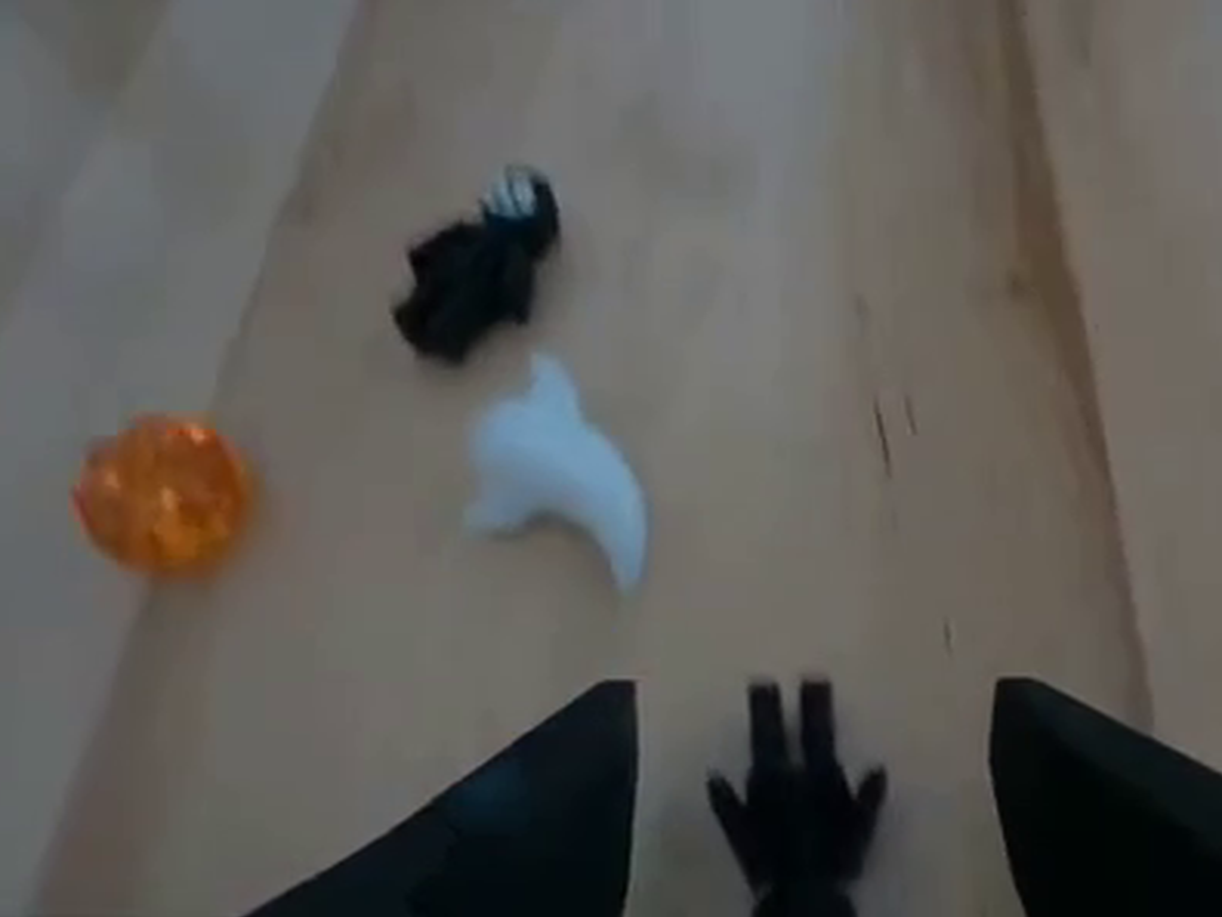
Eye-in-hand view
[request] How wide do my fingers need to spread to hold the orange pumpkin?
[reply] That'd be about 2.6 centimetres.
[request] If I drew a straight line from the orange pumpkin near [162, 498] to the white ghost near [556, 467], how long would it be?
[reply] Close to 5.9 centimetres.
